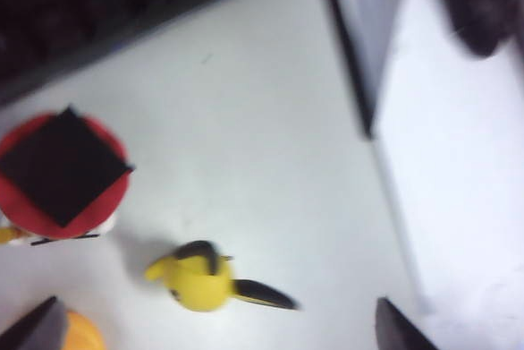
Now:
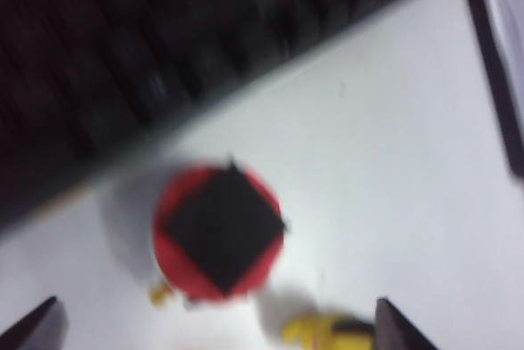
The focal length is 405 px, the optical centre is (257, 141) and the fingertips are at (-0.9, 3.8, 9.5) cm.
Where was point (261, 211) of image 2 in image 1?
[101, 152]
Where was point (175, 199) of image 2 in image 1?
[11, 142]
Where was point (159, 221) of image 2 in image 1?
out of view
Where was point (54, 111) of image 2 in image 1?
out of view
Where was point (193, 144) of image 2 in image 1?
[47, 103]
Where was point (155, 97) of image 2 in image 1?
out of view
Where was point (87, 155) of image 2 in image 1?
out of view
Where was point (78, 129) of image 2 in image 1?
out of view
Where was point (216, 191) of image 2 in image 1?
[51, 133]
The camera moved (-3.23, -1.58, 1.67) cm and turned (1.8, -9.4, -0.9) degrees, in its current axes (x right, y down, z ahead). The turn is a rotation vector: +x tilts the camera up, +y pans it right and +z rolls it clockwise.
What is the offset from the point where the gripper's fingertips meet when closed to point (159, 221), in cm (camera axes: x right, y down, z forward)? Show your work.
Same point in image 1: out of view, so can't triangulate
Depth by eye ≈ 14.3 cm
Right of the camera = (x - centre x) * depth / focal length = (159 - 257) * 14.3 / 405 = -3.5 cm
Down from the camera = (y - centre y) * depth / focal length = (221 - 141) * 14.3 / 405 = 2.8 cm
From the fingertips = (right, down, depth) - fingertips = (-3.5, 2.8, 14.3) - (-0.9, 3.8, 9.5) = (-2.6, -1.0, 4.8) cm
Between the fingers? no
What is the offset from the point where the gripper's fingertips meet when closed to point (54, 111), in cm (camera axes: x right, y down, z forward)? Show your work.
Same point in image 1: out of view, so can't triangulate
Depth by eye ≈ 14.4 cm
Right of the camera = (x - centre x) * depth / focal length = (54 - 257) * 14.4 / 405 = -7.2 cm
Down from the camera = (y - centre y) * depth / focal length = (111 - 141) * 14.4 / 405 = -1.1 cm
From the fingertips = (right, down, depth) - fingertips = (-7.2, -1.1, 14.4) - (-0.9, 3.8, 9.5) = (-6.3, -4.9, 4.9) cm
Between the fingers? no
